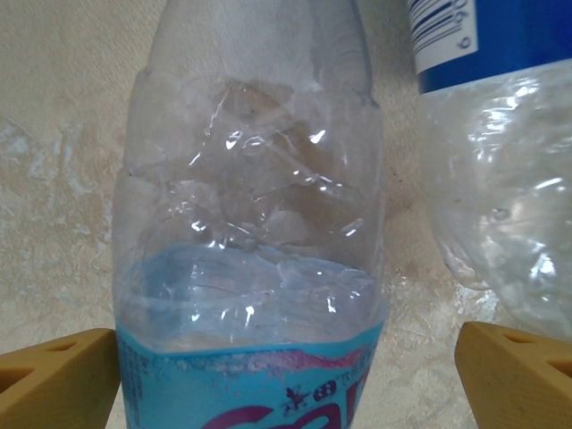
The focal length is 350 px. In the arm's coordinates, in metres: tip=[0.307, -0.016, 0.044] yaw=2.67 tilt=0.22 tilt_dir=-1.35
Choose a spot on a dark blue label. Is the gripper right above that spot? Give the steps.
Dark blue label: pixel (527, 34)
Where the gripper would land: (285, 339)
Gap right in the image: about 0.037 m
Gap up in the image: about 0.070 m
Image right, in the arm's axes = (cos(yaw), sin(yaw)) = (cos(2.67), sin(2.67)) = (-0.891, 0.454)
Image up, in the arm's axes = (-sin(yaw), cos(yaw)) = (-0.454, -0.891)
Move = gap right * image right + gap up * image up = 0.037 * (-0.891, 0.454) + 0.070 * (-0.454, -0.891) = (-0.065, -0.046) m
Goal = tip + move = (0.307, -0.016) + (-0.065, -0.046) = (0.242, -0.062) m
Length of the move = sqrt((-0.065)^2 + (-0.046)^2) = 0.080 m
Lined up (within 0.02 m)? 0.080 >= 0.02, so no
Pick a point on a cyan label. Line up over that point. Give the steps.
Cyan label: pixel (241, 380)
Where the gripper would land: (285, 339)
Gap right in the image: about -0.005 m
Gap up in the image: about 0.008 m, after correcting for the viewing angle (in raw pixels, the point is below the landing spot)
Image right, in the arm's axes = (cos(yaw), sin(yaw)) = (cos(2.67), sin(2.67)) = (-0.891, 0.454)
Image up, in the arm's axes = (-sin(yaw), cos(yaw)) = (-0.454, -0.891)
Move = gap right * image right + gap up * image up = -0.005 * (-0.891, 0.454) + 0.008 * (-0.454, -0.891) = (0.001, -0.009) m
Goal = tip + move = (0.307, -0.016) + (0.001, -0.009) = (0.308, -0.025) m
Length of the move = sqrt(0.001^2 + (-0.009)^2) = 0.009 m
Lined up before the move (within 0.02 m)? 0.009 < 0.02, so yes
